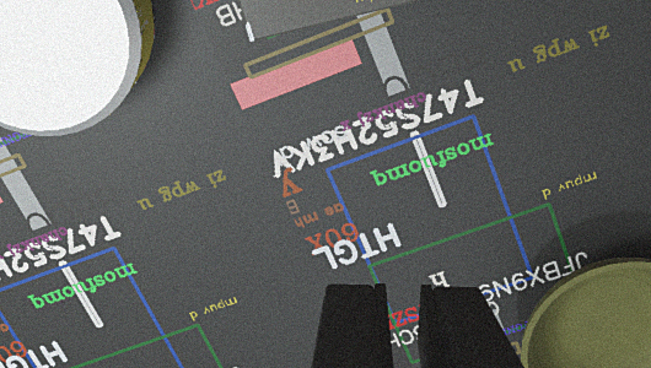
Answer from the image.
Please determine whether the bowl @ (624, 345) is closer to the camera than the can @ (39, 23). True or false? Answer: false
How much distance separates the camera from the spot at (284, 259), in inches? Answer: roughly 17 inches
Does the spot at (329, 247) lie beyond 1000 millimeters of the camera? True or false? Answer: false
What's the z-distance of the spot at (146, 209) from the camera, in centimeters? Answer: roughly 43 centimeters
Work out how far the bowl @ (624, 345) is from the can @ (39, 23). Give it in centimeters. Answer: roughly 30 centimeters
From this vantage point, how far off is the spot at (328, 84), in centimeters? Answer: roughly 40 centimeters
